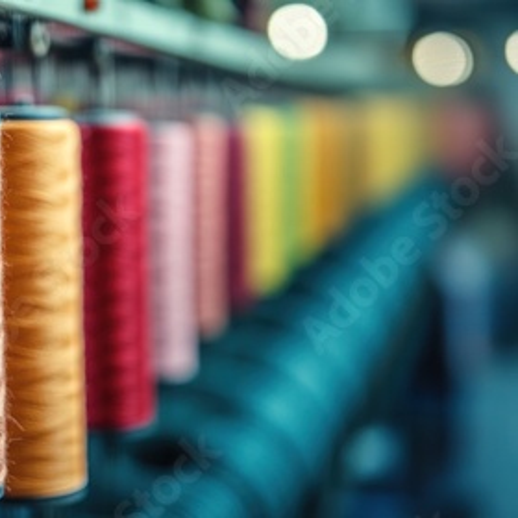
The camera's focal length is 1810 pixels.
[request] What is the longest measurement of the yellow thread spool at (265,200)?
[reply] 0.18 meters
[request] If you measured the red thread spool at (115,271) with a tape, what would you get along its longest side?
[reply] 0.19 meters
[request] From this vantage point, how far off is the yellow thread spool at (265,200)?
[reply] 1.67 meters
[request] Tell me how far into the scene the red thread spool at (115,271) sits, measured from the camera.
[reply] 1.06 meters
